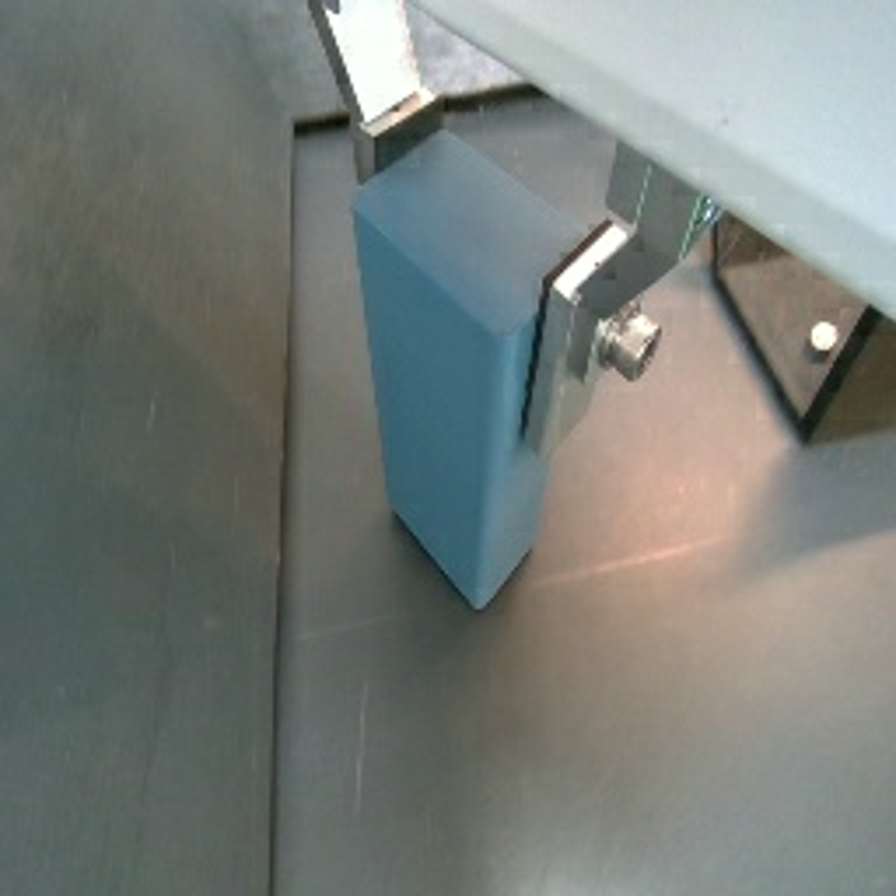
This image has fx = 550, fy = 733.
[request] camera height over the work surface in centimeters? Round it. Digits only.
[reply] 18
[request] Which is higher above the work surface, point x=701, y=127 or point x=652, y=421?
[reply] point x=701, y=127
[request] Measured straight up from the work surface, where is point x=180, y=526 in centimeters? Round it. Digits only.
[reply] 4
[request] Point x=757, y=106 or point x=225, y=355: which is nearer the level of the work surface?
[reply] point x=225, y=355
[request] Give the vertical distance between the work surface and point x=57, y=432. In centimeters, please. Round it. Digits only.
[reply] 6
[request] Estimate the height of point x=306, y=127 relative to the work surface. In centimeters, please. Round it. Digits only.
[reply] 0
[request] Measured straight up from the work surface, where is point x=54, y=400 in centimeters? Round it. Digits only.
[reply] 7
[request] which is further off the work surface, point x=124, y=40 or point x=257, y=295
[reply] point x=124, y=40
